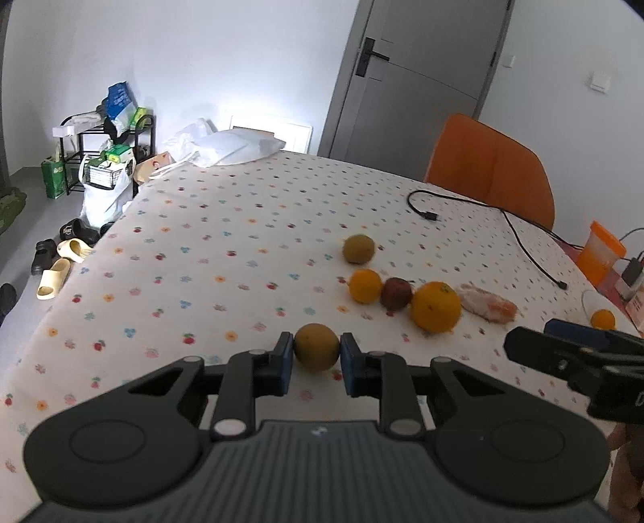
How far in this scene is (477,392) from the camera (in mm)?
78

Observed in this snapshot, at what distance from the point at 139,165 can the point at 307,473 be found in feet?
5.678

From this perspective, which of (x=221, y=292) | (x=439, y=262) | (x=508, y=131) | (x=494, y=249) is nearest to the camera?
(x=221, y=292)

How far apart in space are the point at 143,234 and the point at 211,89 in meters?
1.570

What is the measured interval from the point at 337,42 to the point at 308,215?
1.489 metres

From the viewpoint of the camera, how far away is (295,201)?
1.090 ft

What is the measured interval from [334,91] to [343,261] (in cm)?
151.3

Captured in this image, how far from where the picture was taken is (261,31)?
3.913 ft

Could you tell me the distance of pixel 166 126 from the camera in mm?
1473

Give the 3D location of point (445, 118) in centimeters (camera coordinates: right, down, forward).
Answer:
(75.4, -90.3, 152.1)

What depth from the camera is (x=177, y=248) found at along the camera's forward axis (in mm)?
222

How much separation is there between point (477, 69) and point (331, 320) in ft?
6.238

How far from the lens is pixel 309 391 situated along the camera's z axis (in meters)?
0.157

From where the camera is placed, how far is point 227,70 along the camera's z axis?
131.5cm

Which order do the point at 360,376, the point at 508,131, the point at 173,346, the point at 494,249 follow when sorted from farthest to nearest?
the point at 508,131
the point at 494,249
the point at 173,346
the point at 360,376

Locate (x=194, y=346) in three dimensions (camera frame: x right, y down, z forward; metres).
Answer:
(-0.072, 0.045, 0.160)

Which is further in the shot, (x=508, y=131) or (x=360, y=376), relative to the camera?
(x=508, y=131)

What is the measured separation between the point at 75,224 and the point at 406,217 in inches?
63.48

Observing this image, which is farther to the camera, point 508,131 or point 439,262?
point 508,131

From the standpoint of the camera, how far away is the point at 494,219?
0.487 meters

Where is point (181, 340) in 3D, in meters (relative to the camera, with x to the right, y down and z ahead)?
(-0.081, 0.042, 0.161)

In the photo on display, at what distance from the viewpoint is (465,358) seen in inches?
7.99
